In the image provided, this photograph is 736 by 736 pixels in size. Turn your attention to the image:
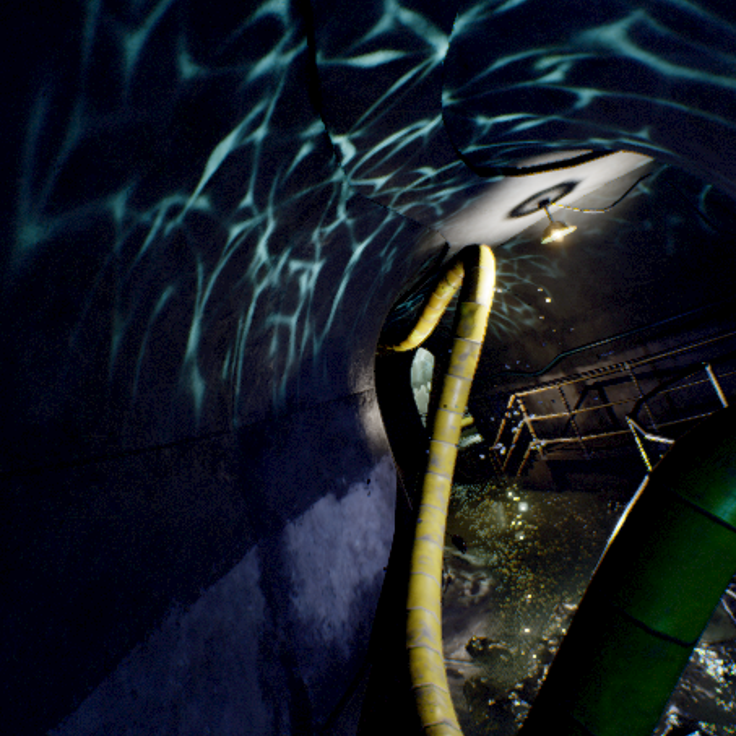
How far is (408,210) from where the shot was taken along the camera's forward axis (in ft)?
17.5

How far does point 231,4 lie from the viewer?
2.09m

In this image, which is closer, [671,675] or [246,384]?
[671,675]

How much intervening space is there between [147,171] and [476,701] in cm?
503

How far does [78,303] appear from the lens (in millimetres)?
2249

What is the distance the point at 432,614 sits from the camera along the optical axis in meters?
5.34

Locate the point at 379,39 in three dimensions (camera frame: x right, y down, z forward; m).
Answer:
(0.05, -1.70, 2.62)

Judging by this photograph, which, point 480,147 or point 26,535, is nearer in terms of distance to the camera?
point 26,535

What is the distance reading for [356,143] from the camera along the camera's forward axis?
358 centimetres

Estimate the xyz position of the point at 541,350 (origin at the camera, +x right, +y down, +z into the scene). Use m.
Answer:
(3.70, -0.41, 11.37)

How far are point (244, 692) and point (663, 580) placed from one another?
2.67m

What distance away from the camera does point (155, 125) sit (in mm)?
2239

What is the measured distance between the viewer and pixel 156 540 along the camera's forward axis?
2999mm

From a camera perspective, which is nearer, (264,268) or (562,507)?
(264,268)

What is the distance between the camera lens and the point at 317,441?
5.75 meters

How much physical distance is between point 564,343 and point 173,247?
9.20 m

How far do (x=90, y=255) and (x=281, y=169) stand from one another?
1.67 metres

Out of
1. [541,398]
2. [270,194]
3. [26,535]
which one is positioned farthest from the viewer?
[541,398]

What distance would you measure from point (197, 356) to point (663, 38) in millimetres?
3428

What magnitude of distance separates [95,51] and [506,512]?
425 inches

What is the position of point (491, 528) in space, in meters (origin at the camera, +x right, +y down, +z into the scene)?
(2.35, 3.07, 10.29)

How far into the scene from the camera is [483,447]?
14906mm

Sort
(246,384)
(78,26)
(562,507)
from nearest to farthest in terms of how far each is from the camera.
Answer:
(78,26) < (246,384) < (562,507)
